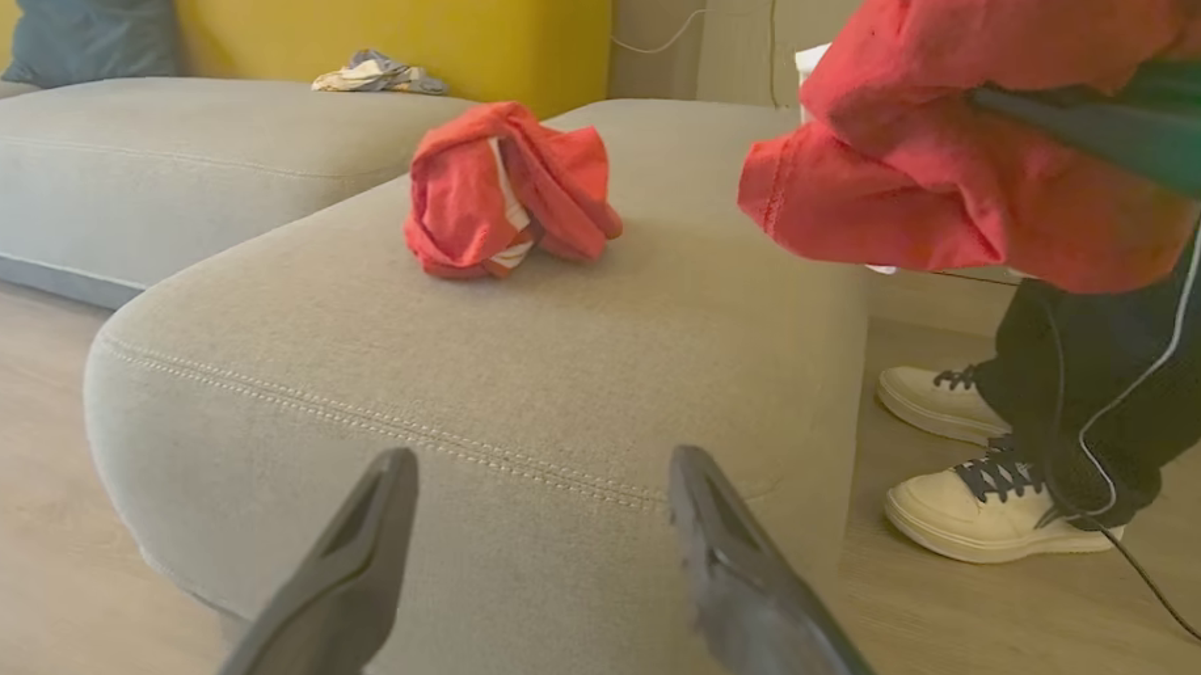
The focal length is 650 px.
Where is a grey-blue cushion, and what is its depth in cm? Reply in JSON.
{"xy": [96, 26], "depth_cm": 138.4}
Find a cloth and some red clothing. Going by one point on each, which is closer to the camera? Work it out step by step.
Cloth: at (509, 174), depth ≈ 43.9 cm
Red clothing: at (911, 184), depth ≈ 21.6 cm
Depths: 21.6 < 43.9
Closer: red clothing
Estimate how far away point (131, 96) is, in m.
1.176
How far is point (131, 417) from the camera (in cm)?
45.7
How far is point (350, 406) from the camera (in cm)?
38.8
